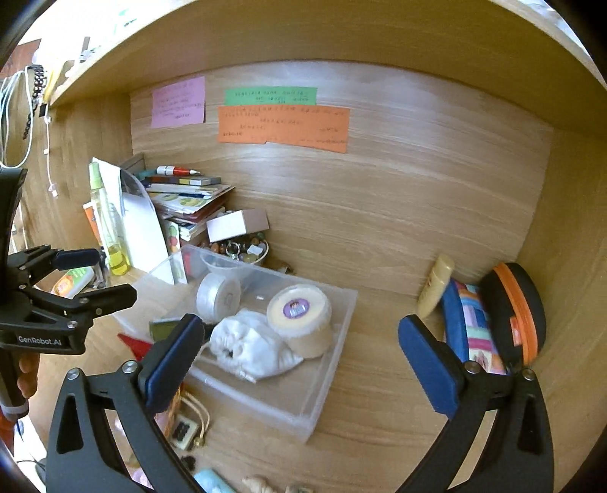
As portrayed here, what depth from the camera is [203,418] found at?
185mm

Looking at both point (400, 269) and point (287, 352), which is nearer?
point (287, 352)

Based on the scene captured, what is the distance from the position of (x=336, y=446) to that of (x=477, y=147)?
0.391m

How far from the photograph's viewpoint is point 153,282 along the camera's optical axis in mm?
276

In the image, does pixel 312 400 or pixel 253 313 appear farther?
pixel 253 313

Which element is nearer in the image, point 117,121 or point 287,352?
point 287,352

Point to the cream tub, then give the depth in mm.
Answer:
(299, 318), 228 mm

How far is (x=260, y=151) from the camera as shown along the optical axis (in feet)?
1.087

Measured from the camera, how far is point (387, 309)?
1.121 ft

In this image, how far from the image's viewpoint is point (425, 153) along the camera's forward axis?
0.848 feet

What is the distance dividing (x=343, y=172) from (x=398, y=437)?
33.8 centimetres

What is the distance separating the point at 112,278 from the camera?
346mm

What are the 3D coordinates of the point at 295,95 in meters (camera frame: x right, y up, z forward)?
(-0.006, 0.215, 0.271)

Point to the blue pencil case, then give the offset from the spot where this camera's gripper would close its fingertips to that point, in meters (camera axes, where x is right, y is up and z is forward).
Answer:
(466, 326), offset (0.204, -0.055, 0.097)

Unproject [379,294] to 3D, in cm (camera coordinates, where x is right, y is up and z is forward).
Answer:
(13.3, -6.9, 37.1)

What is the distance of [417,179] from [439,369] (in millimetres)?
278

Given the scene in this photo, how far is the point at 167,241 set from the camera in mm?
330

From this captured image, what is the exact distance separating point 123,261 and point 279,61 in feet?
1.430

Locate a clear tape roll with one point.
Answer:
[219,295]

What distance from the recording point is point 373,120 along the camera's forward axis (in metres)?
0.260

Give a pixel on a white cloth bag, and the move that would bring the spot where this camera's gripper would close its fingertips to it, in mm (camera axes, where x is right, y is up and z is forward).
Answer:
[250,346], offset (-50, -58, 89)
